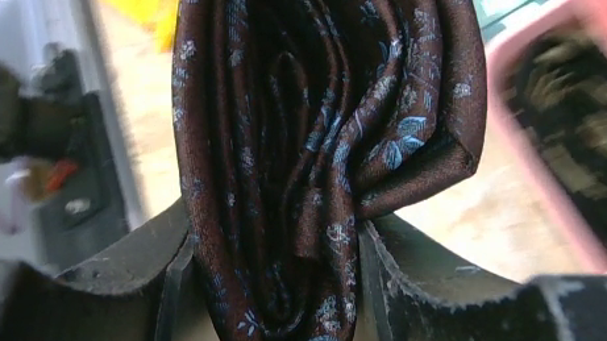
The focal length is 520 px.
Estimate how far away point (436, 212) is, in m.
0.342
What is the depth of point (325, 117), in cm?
10.4
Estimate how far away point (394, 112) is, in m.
0.098
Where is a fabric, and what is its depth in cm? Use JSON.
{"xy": [331, 99], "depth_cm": 10.5}
